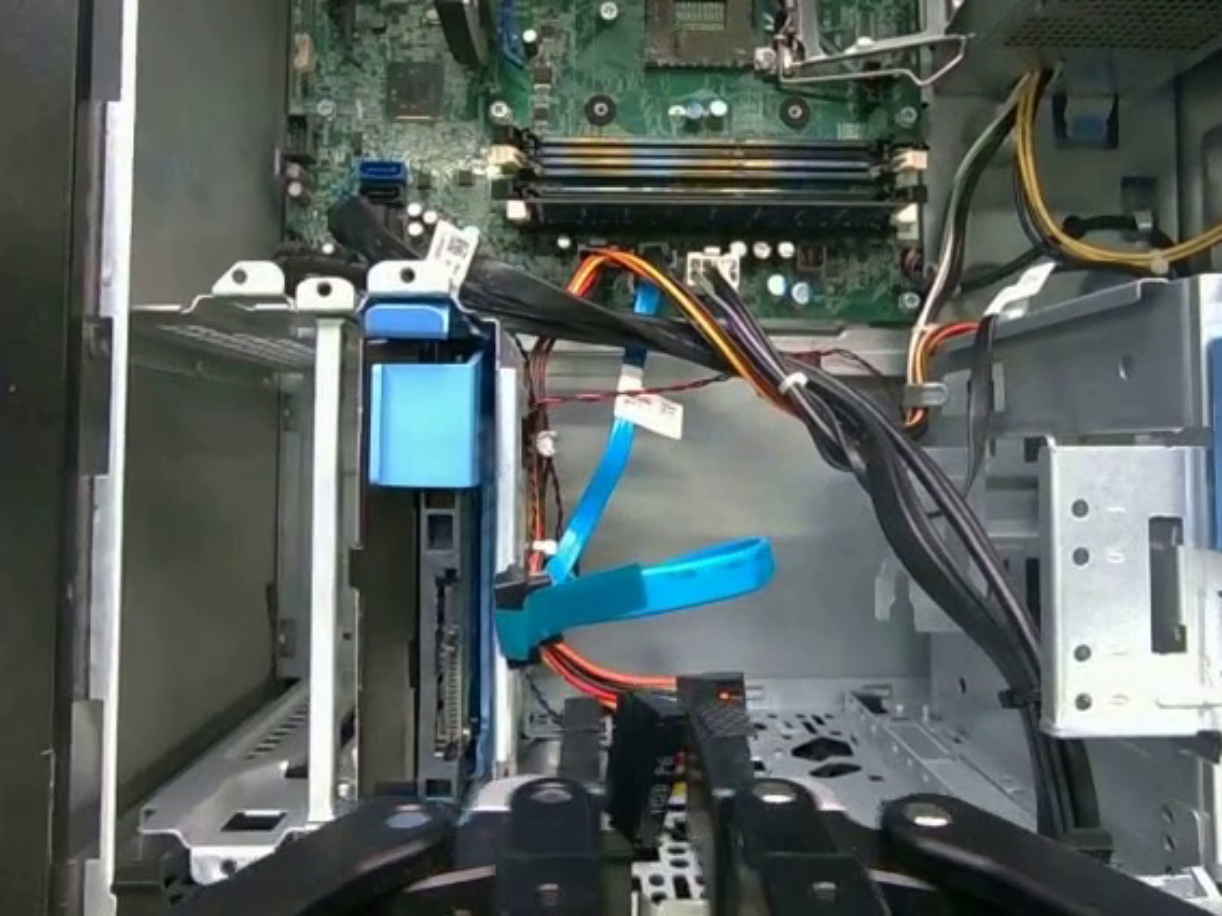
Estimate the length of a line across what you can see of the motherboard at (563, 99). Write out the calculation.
Real size ≈ 24.3 cm
Edge pixels: (290, 97), (921, 102)
Size in pixels = √((921 - 290)² + (102 - 97)²) = 631 px
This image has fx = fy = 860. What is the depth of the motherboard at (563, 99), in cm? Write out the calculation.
Depth = focal length × real size / size in pixels = 860 × 24.3 / 631 = 33.1 cm
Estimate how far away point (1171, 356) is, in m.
0.190
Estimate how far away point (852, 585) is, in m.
0.338
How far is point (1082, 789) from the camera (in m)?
0.193
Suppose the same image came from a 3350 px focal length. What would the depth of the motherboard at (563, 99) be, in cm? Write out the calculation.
Depth = focal length × real size / size in pixels = 3350 × 24.3 / 631 = 129.0 cm
